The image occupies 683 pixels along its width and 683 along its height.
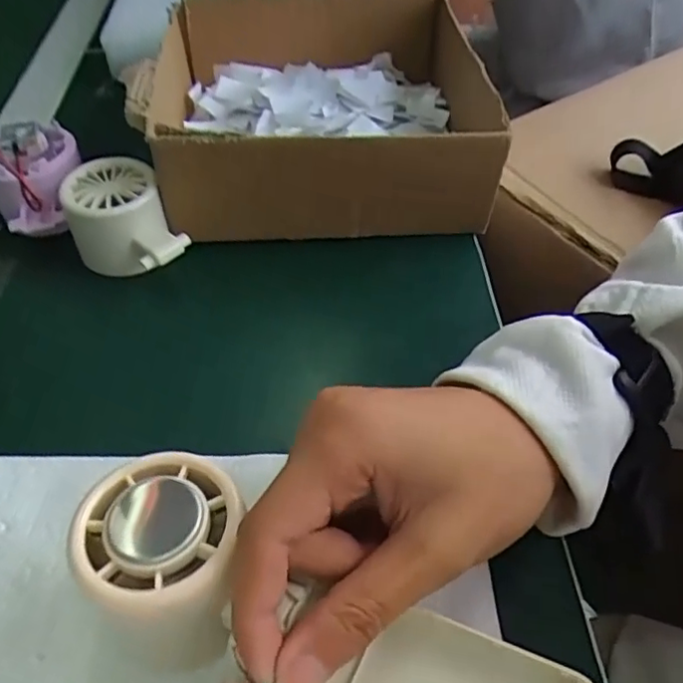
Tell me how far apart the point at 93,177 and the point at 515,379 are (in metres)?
0.258

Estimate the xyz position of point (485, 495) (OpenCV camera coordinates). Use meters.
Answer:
(0.046, 0.049, 0.197)

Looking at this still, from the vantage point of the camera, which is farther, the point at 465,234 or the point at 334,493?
the point at 465,234

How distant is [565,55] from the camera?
735 millimetres

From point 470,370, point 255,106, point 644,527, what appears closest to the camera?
point 470,370

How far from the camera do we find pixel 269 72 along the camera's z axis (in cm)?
46.4

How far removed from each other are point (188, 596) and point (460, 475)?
9.0 cm

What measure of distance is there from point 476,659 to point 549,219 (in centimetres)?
29.5

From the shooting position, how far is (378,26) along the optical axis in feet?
1.608

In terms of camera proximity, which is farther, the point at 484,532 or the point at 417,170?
the point at 417,170

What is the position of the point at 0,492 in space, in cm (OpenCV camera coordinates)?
(-14.4, 6.4, 25.9)

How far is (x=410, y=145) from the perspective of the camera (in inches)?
13.02

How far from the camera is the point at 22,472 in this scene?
0.875 ft

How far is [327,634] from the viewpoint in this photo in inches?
7.11

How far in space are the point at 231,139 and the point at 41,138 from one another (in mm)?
124

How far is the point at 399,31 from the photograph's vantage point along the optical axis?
0.485 meters

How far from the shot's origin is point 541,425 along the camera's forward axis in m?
0.214

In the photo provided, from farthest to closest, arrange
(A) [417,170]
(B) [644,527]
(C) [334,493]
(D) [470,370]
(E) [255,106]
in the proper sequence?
(E) [255,106]
(B) [644,527]
(A) [417,170]
(D) [470,370]
(C) [334,493]

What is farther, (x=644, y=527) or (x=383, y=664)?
(x=644, y=527)

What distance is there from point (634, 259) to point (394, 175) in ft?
0.443

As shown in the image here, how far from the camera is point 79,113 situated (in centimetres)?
49.2

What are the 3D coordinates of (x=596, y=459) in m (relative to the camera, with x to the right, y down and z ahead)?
(0.090, 0.042, 0.217)

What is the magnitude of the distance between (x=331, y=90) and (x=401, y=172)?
120 mm
